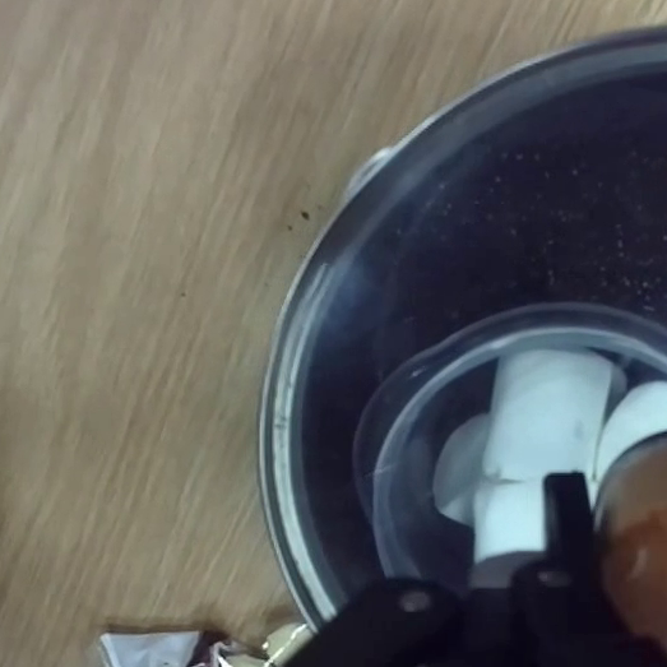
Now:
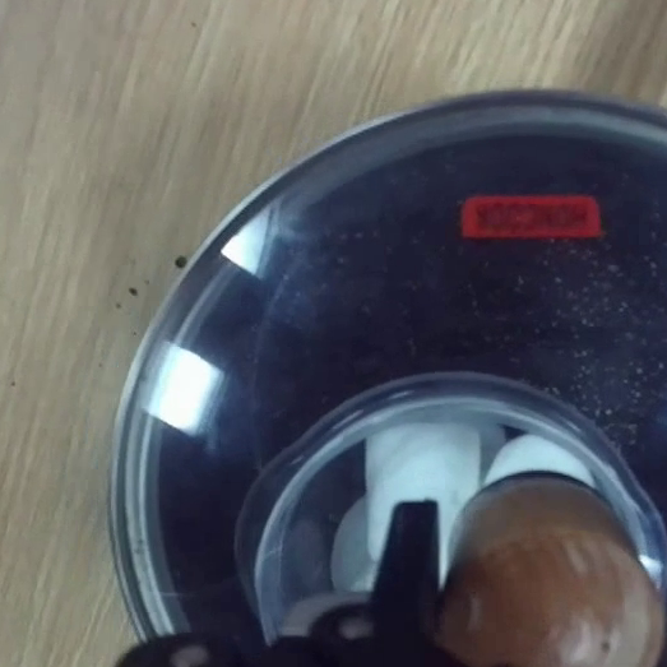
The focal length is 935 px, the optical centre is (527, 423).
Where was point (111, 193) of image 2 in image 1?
[295, 116]
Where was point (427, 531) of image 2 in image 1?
moved
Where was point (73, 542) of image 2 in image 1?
[221, 452]
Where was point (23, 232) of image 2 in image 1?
[208, 148]
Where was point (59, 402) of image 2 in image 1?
[223, 316]
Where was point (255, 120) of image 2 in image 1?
[442, 55]
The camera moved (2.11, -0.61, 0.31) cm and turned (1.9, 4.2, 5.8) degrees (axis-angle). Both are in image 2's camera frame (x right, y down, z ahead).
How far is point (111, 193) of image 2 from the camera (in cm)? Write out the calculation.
Same point in image 1: (295, 116)
Lens distortion: small
Corrected for the turn = (295, 116) rotated by (-1.9, -4.2, -5.8) degrees = (195, 172)
Shift in x = 195 - 111 = 84 px
Pixels from centre = 195 - 527 = -332 px
Depth = (focal length × move right - pixels from centre × move ahead) / shift = (935 × 2.11 - (-332) × 0.31) / 84 = (1972.85 - (-102.92)) / 84 = 2075.77 / 84 = 24.7 cm
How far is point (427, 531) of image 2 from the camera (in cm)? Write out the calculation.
Same point in image 1: it moved, so can't triangulate
Estimated depth ≈ 14.3 cm
